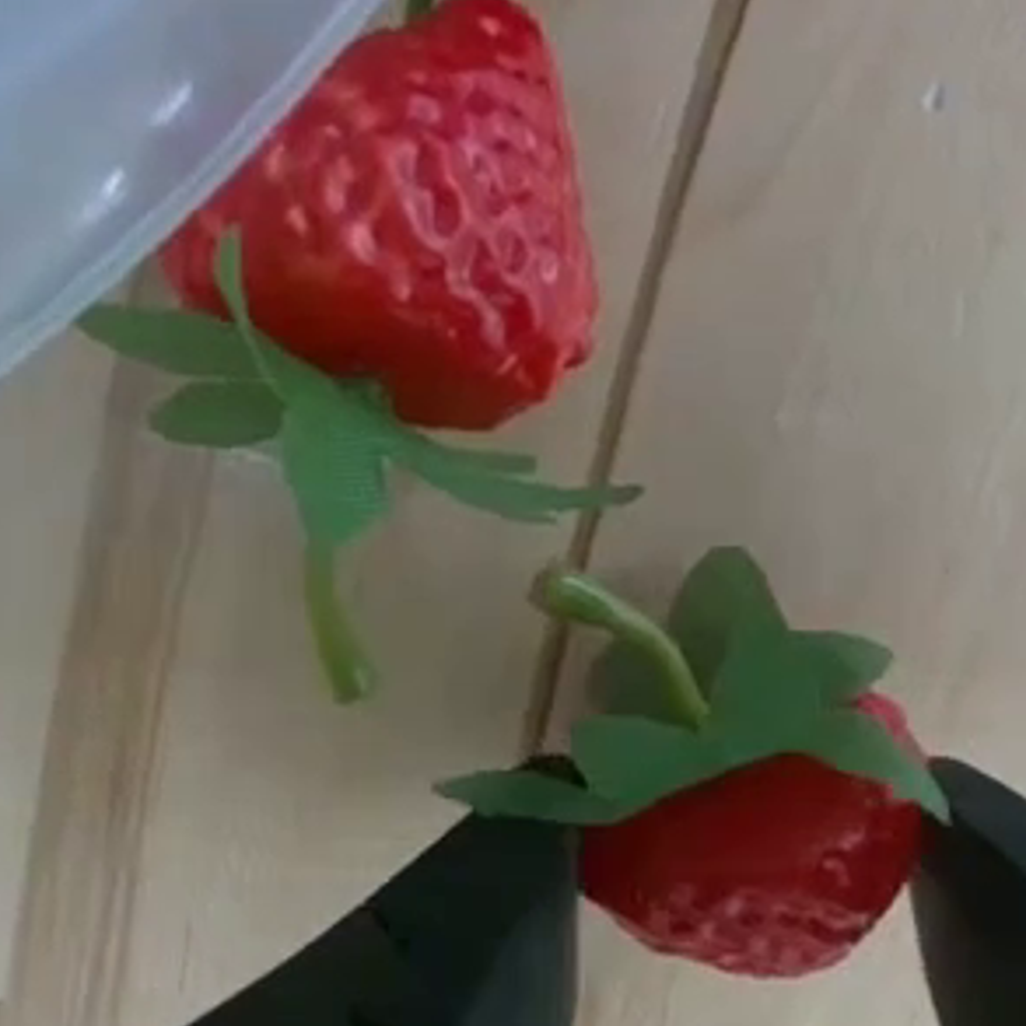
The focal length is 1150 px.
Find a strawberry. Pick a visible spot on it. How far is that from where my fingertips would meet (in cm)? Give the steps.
Where the fingertips would meet: pixel (775, 812), depth: about 10.9 cm
Strawberry: pixel (400, 201), depth: about 7.4 cm
Forward = object depth - fingertip depth = 7.4 - 10.9 = -3.5 cm
Right of the fingertips: about -2.8 cm
Down from the fingertips: about -4.6 cm
Straight-line distance = sqrt(forward^2 + right^2 + down^2) = sqrt((-3.5)^2 + (-2.8)^2 + (-4.6)^2) = 6.4 cm
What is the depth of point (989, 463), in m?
0.120
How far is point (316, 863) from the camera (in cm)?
11.9
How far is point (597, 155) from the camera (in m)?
0.106
